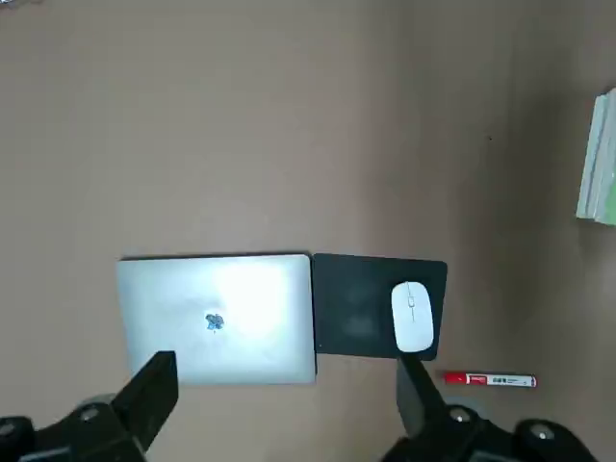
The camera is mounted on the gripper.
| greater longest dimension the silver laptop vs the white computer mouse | the silver laptop |
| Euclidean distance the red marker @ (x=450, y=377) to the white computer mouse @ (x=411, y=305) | 5.8 inches |
